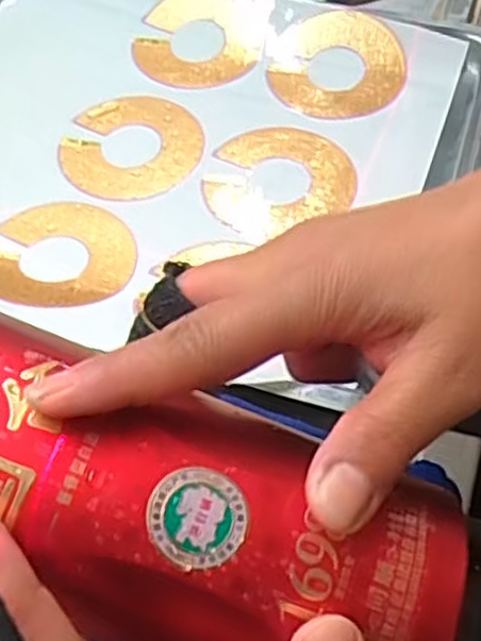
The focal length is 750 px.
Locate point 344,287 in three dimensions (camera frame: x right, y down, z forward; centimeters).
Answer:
(2.9, -0.9, 21.1)

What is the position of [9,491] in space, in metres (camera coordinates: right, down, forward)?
(-0.060, 0.044, 0.192)

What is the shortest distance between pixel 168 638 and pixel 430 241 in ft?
0.43

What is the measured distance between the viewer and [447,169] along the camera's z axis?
0.43 m

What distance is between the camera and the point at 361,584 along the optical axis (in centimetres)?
19.5

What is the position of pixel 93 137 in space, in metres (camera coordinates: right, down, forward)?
(-0.089, -0.110, 0.449)

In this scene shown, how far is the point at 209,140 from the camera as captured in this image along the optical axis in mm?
443

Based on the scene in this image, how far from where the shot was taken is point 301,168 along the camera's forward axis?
0.42 meters

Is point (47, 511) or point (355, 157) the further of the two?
point (355, 157)

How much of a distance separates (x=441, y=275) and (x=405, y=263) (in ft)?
0.04

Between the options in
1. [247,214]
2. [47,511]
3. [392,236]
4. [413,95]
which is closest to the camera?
[47,511]

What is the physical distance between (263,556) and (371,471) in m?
0.04

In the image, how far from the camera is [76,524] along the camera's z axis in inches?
7.53

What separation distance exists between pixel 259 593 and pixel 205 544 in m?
0.02

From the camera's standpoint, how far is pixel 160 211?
414 millimetres

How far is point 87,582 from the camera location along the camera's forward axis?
196 mm

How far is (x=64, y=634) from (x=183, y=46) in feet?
1.34

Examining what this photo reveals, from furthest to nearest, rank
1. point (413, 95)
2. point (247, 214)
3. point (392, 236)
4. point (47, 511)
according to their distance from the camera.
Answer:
point (413, 95), point (247, 214), point (392, 236), point (47, 511)

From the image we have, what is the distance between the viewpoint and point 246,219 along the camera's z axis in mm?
407

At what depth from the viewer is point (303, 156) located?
0.43 m

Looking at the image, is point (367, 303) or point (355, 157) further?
point (355, 157)

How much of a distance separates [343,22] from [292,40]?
34 millimetres

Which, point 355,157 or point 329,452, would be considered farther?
point 355,157
